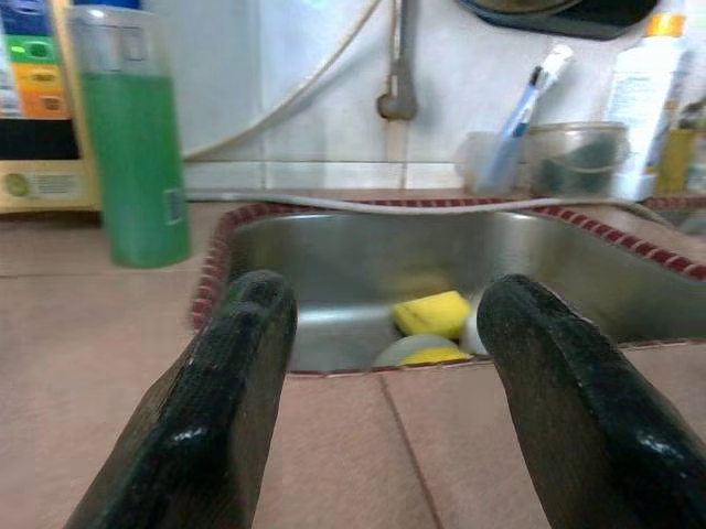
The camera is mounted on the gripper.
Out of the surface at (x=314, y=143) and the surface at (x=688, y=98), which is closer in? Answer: The surface at (x=314, y=143) is closer to the camera.
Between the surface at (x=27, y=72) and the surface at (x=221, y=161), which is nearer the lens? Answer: It looks like the surface at (x=27, y=72) is nearer.
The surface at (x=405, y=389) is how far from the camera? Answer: Its depth is about 20 cm.
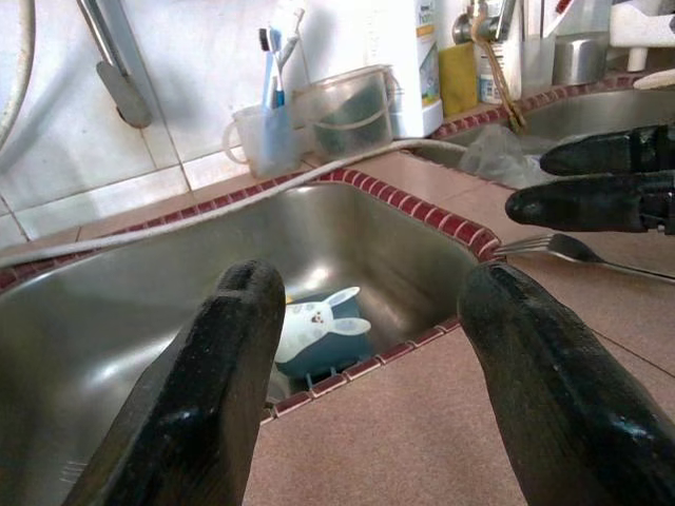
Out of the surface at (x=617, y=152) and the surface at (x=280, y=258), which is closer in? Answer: The surface at (x=617, y=152) is closer to the camera.
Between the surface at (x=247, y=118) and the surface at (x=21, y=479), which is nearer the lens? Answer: It looks like the surface at (x=21, y=479) is nearer.
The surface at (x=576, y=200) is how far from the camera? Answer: Its depth is about 21 cm.
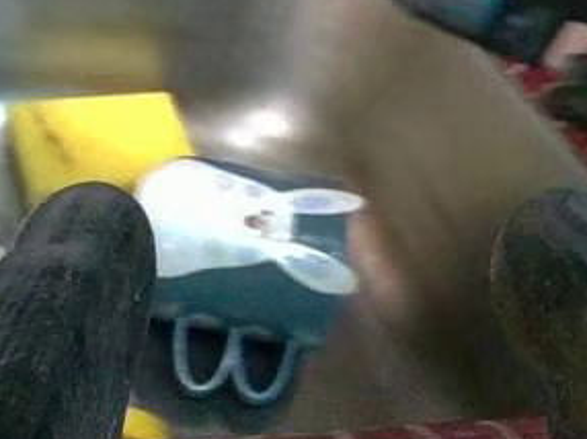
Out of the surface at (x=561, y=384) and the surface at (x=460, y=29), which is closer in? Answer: The surface at (x=561, y=384) is closer to the camera.
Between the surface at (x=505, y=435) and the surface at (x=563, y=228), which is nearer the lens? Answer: It looks like the surface at (x=563, y=228) is nearer.
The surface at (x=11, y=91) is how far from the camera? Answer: Its depth is about 43 cm.
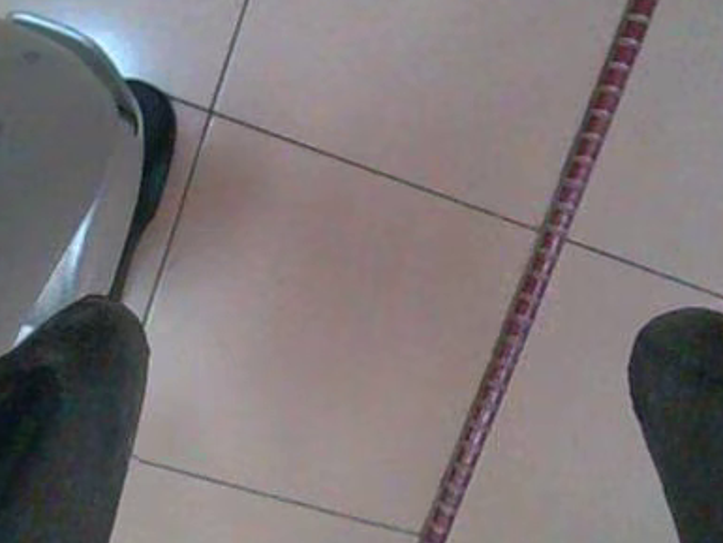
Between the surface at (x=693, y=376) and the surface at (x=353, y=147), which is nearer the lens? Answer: It looks like the surface at (x=693, y=376) is nearer.
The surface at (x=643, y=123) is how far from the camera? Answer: Its depth is about 63 cm.
